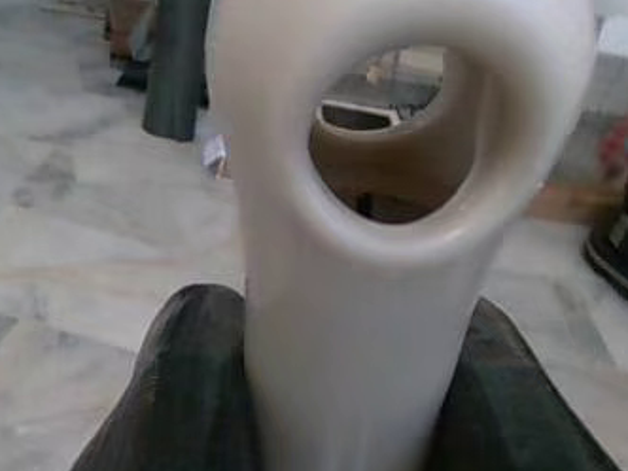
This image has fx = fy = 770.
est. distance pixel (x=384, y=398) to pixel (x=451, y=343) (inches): 0.3
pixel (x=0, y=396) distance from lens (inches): 42.1
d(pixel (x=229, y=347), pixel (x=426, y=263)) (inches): 0.8
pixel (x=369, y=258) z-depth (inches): 2.5
